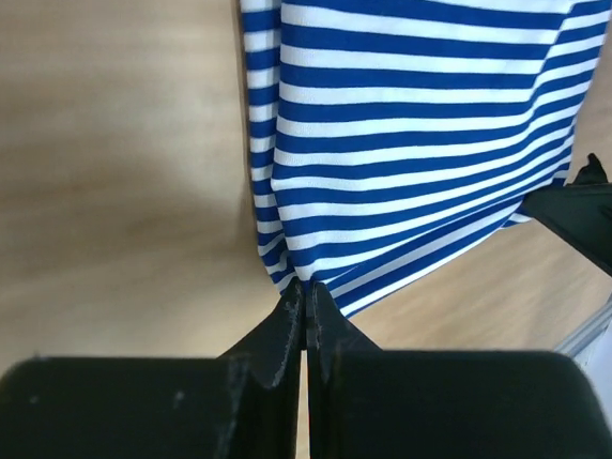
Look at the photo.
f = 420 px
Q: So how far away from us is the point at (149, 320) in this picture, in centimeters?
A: 13.6
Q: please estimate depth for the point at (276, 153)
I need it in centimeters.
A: 13.0
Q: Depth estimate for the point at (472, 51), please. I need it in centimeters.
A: 15.3
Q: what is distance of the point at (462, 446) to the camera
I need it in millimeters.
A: 30
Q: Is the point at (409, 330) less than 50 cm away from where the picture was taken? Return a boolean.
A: true
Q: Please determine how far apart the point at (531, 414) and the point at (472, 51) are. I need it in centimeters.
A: 15.2
